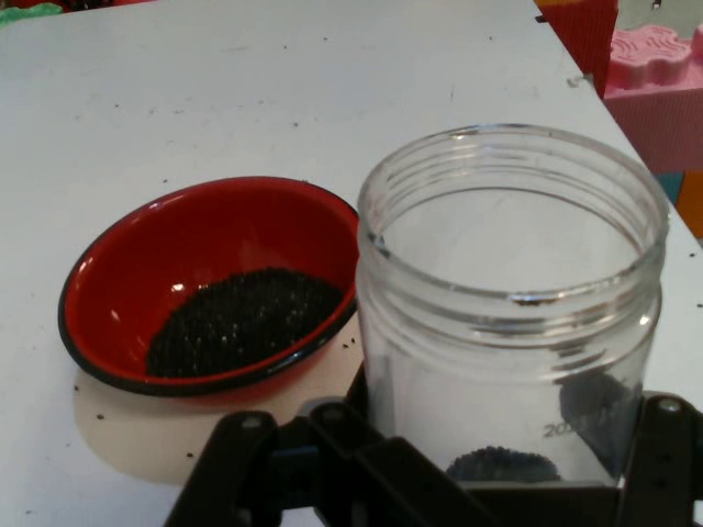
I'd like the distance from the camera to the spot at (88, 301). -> 0.333 m
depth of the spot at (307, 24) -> 0.683 m
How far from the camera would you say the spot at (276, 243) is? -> 0.389 m
